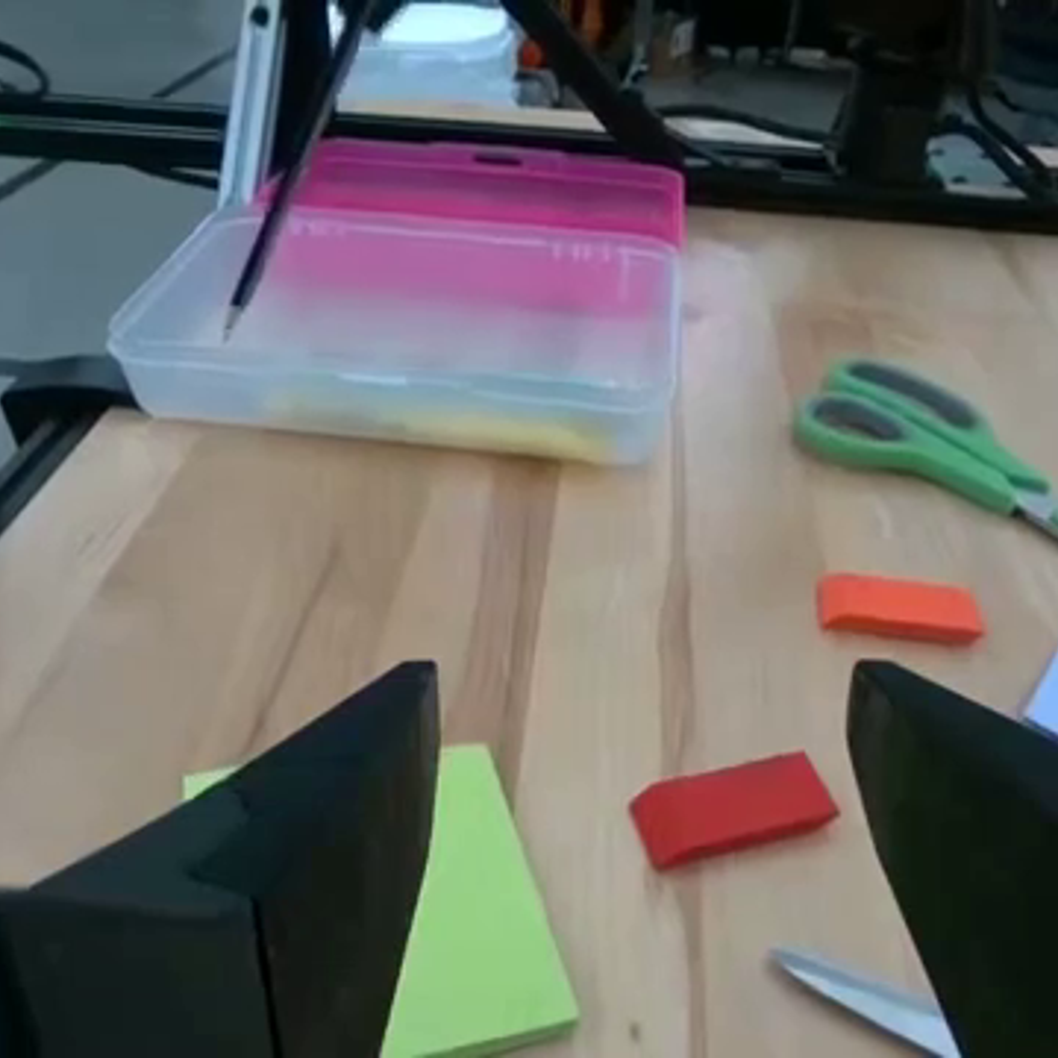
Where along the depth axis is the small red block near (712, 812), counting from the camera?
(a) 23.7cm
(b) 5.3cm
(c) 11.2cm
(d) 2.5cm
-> a
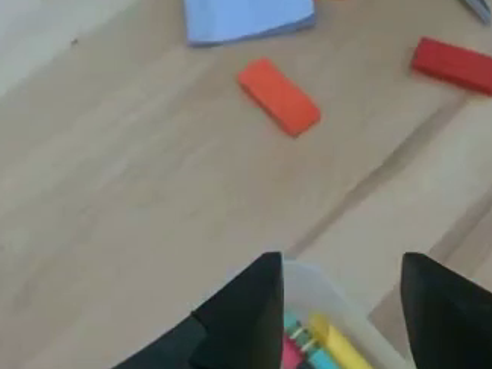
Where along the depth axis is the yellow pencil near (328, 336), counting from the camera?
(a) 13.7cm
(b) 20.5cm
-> b
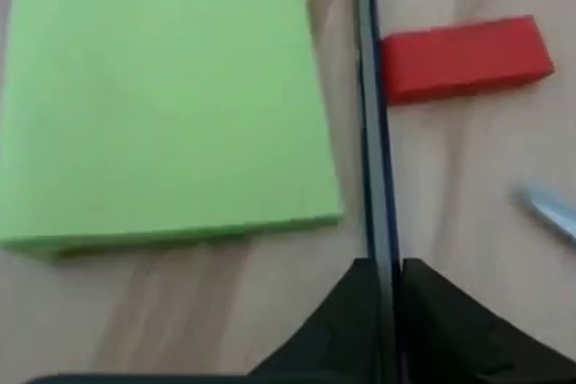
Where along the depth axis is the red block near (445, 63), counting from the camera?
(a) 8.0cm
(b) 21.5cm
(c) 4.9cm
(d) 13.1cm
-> d
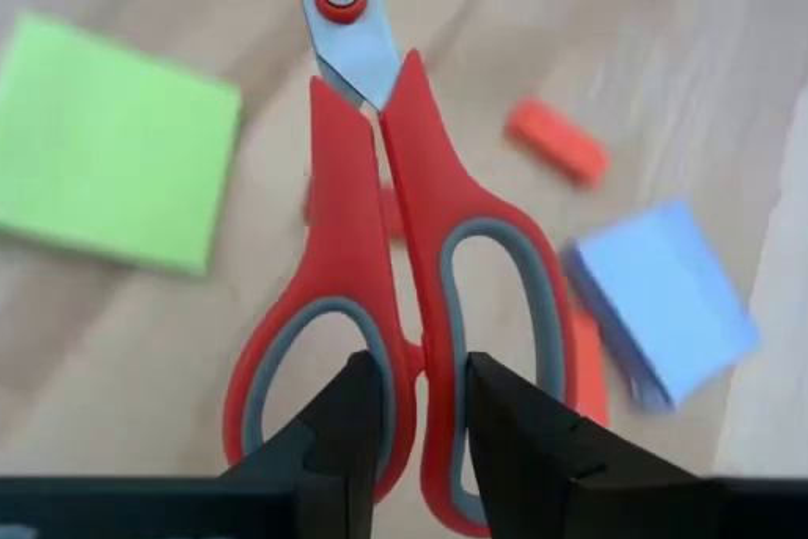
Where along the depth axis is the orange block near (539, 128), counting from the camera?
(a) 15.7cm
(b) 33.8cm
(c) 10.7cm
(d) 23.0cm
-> d
